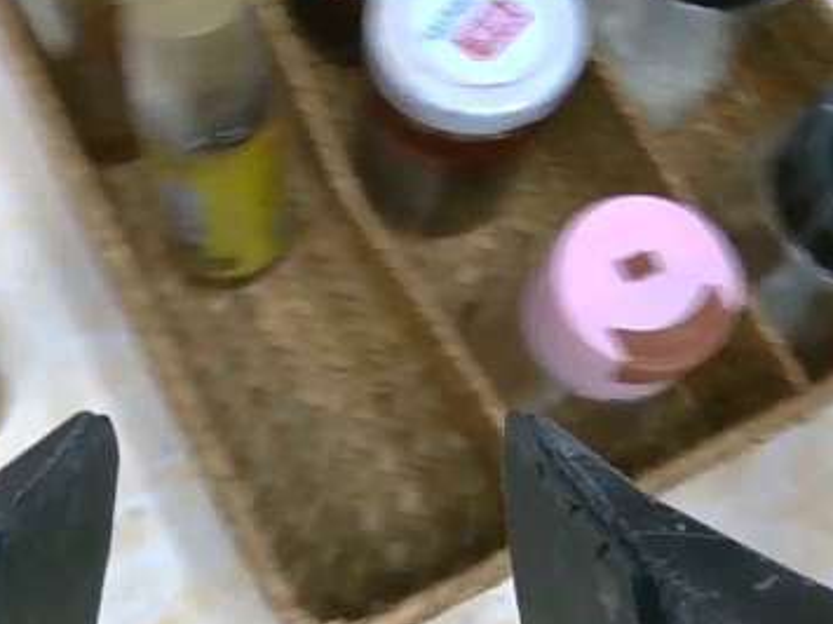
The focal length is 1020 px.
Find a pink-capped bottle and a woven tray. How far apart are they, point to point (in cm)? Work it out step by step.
Pink-capped bottle: pixel (618, 315), depth ≈ 25.2 cm
Woven tray: pixel (336, 404), depth ≈ 35.5 cm
Difference in the image plane ≈ 7.4 cm
Depth difference = 35.5 - 25.2 = 10.3 cm
Total distance = sqrt(difference in the image plane^2 + depth difference^2) = sqrt(7.4^2 + 10.3^2) = 12.7 cm
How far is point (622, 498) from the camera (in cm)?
10.7
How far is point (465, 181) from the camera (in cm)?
32.7
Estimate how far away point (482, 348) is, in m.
0.340
